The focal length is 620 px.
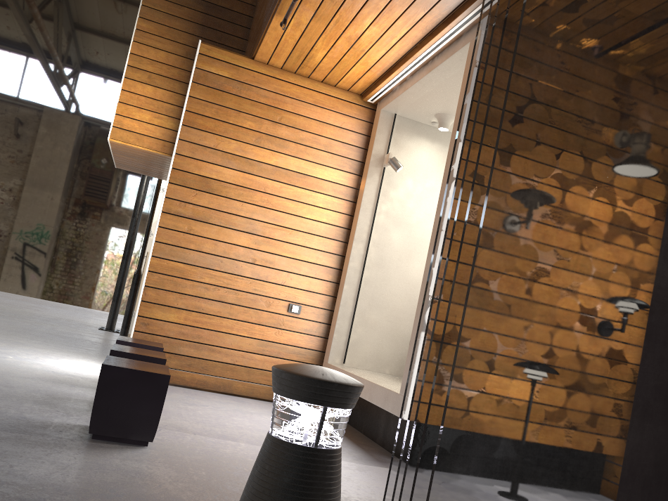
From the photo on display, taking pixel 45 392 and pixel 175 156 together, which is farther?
pixel 175 156

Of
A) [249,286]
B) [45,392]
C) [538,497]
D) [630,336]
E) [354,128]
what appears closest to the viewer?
[538,497]

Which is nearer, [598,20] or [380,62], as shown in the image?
[598,20]

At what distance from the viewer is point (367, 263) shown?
5.88 meters

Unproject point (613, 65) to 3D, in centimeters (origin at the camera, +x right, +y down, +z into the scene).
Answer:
(68, -45, 152)

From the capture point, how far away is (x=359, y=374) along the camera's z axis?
5.05m

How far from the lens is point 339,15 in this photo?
15.4 ft

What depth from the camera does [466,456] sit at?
1354 mm

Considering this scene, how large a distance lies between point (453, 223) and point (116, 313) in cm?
933

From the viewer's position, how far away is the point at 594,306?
1.47 meters

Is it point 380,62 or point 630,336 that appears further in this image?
point 380,62

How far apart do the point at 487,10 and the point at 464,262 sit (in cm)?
71

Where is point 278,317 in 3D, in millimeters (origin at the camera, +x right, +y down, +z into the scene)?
(-520, 630, 5787)

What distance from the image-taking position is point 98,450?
9.71 feet

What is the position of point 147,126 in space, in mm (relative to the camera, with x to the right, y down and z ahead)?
(-1974, -1313, 6702)

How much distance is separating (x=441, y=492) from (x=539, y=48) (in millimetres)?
1034

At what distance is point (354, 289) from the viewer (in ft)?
19.1

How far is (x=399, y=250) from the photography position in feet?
19.6

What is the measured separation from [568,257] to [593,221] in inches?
4.4

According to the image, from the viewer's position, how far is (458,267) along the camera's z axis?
4.79 ft

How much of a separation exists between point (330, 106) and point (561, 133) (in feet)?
15.6

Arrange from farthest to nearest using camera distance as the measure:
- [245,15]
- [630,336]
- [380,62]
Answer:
[245,15], [380,62], [630,336]

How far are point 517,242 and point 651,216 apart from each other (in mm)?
388
